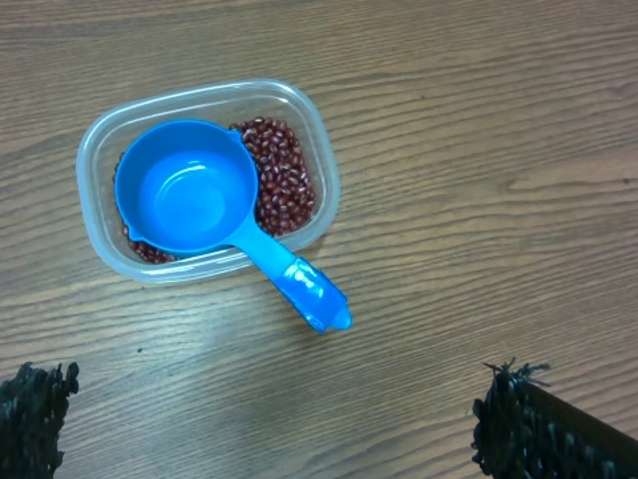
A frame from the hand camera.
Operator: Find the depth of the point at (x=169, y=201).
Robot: 0.296 meters
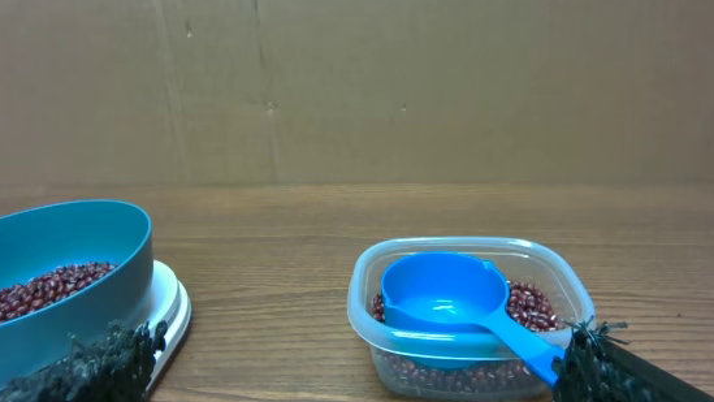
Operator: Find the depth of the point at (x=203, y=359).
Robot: 0.338 meters
